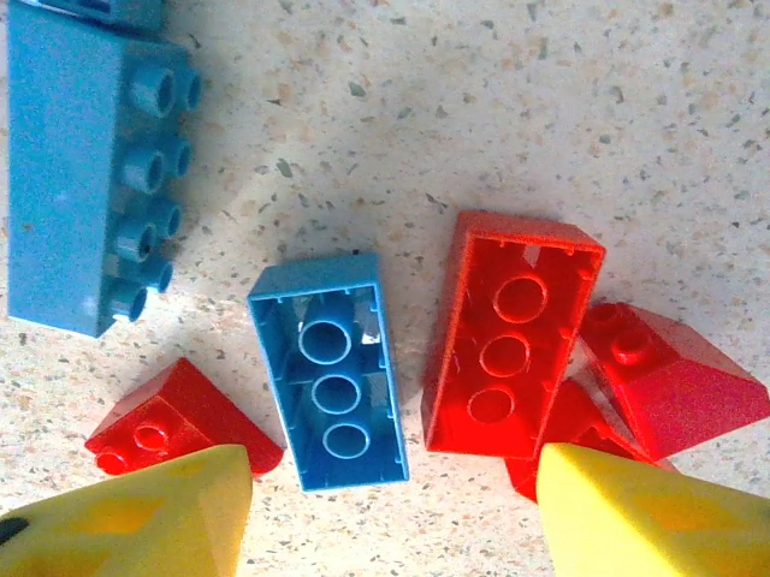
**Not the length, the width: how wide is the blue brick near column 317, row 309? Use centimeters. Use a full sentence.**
The blue brick near column 317, row 309 has a width of 3.1 centimetres.

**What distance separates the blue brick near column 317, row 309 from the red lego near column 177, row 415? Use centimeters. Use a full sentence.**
The actual distance between the blue brick near column 317, row 309 and the red lego near column 177, row 415 is close to 5.2 centimetres.

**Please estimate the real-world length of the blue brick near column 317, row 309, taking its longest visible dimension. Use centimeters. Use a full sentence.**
At full length, the blue brick near column 317, row 309 measures close to 6.5 centimetres.

